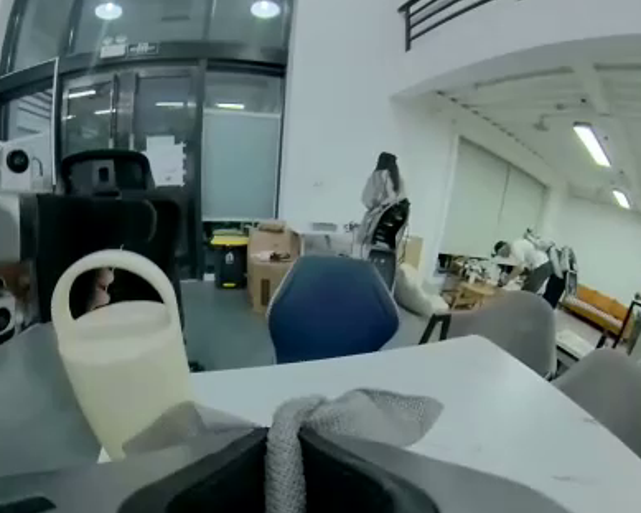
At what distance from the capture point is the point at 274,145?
9.115 feet

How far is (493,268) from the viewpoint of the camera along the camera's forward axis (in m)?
4.020

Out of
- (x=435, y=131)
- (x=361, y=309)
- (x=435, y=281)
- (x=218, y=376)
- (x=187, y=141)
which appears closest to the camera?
(x=218, y=376)

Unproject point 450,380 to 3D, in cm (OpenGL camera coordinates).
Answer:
(21.6, -18.9, -35.0)

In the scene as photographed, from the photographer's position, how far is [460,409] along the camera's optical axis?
284 millimetres

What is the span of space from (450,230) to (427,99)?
1.881 metres

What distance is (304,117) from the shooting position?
2.539m

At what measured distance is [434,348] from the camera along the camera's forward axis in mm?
437

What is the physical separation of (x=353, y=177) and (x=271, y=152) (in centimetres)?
96.7

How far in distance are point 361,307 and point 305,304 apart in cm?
19.1

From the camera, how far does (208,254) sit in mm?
2746

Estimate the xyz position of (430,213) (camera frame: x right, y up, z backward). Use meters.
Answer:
(1.513, 0.617, -3.386)

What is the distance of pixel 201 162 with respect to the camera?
2512mm

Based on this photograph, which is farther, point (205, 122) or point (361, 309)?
point (205, 122)

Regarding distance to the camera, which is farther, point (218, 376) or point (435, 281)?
point (435, 281)

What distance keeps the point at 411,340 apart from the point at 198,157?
288.7cm

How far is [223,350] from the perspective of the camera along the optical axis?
5.341 ft
